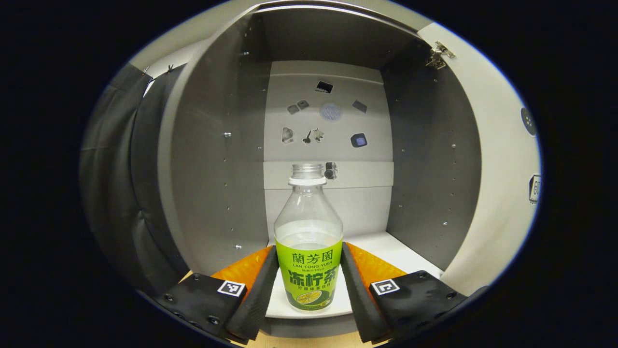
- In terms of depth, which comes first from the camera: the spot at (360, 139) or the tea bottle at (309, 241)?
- The tea bottle at (309, 241).
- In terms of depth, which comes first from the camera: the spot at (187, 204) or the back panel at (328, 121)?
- The spot at (187, 204).
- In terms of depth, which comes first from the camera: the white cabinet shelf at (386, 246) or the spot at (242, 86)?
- The spot at (242, 86).
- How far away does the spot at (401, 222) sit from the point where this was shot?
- ~33.4 cm.
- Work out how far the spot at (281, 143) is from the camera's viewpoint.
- ~37.2 cm.
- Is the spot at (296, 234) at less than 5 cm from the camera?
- No.
